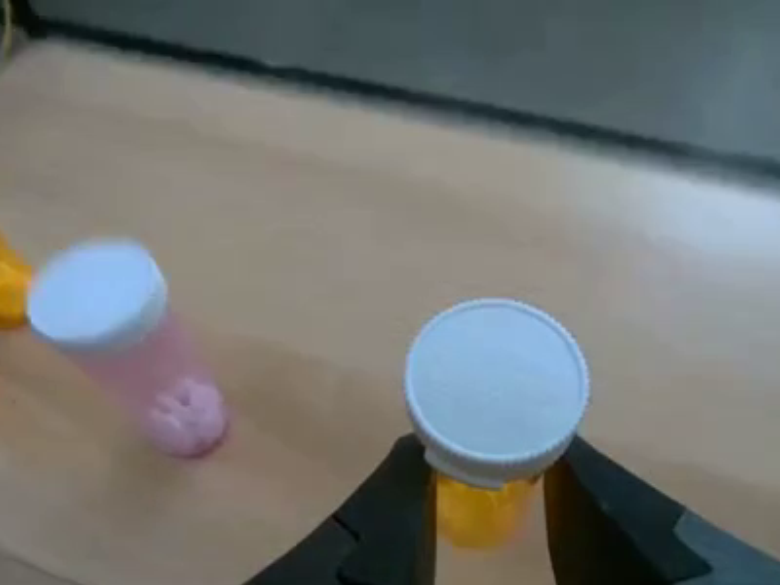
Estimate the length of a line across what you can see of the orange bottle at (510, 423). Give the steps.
Actual size ≈ 2.2 cm
Opposite edges: (412, 423), (580, 423)
Apparent size = 580 - 412 = 168 px
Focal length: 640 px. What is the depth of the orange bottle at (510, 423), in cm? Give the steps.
Depth = focal length * actual size / apparent size = 640 * 2.2 / 168 = 8.4 cm
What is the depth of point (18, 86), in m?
0.270
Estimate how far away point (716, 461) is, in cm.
17.3
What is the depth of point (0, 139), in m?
0.250
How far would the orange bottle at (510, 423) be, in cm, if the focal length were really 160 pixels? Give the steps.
Depth = focal length * actual size / apparent size = 160 * 2.2 / 168 = 2.1 cm
